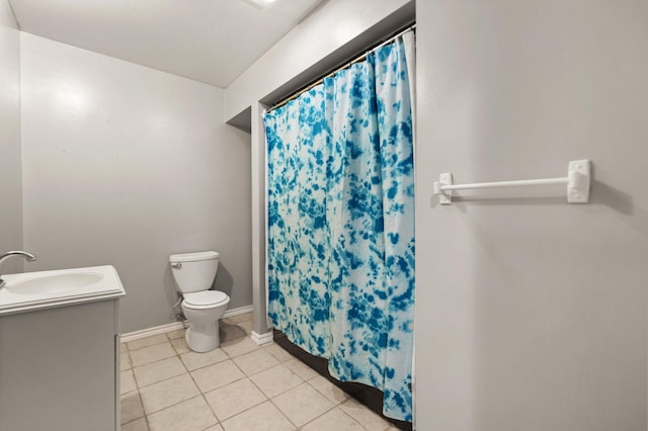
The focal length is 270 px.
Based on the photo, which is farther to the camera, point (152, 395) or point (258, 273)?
point (258, 273)

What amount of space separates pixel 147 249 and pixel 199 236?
0.46 metres

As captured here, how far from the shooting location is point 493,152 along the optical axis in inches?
38.2

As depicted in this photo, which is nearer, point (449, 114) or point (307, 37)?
point (449, 114)

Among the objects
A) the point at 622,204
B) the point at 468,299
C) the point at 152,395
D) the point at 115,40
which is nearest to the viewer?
the point at 622,204

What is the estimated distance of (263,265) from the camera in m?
2.42

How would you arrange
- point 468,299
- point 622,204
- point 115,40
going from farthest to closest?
point 115,40 > point 468,299 > point 622,204

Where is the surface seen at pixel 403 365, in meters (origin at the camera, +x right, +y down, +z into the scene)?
(0.39, 0.74, 1.33)

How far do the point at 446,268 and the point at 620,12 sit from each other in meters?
0.90

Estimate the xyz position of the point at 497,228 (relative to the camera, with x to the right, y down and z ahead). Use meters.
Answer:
(0.62, 0.05, 0.97)

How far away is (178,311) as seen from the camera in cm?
263

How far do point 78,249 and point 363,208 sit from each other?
231cm

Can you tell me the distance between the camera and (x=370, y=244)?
149cm

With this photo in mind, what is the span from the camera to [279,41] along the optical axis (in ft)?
6.68

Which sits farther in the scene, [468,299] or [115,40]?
[115,40]

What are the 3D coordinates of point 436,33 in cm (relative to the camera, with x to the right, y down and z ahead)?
(46, -74, 110)

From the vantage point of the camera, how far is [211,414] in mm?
1538

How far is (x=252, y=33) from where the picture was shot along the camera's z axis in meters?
1.97

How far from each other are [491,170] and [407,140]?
0.43 meters

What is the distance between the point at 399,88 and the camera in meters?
1.31

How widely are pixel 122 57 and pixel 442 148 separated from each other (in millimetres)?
2719

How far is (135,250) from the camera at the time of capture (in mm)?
2418

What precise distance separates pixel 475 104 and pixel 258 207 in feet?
6.02
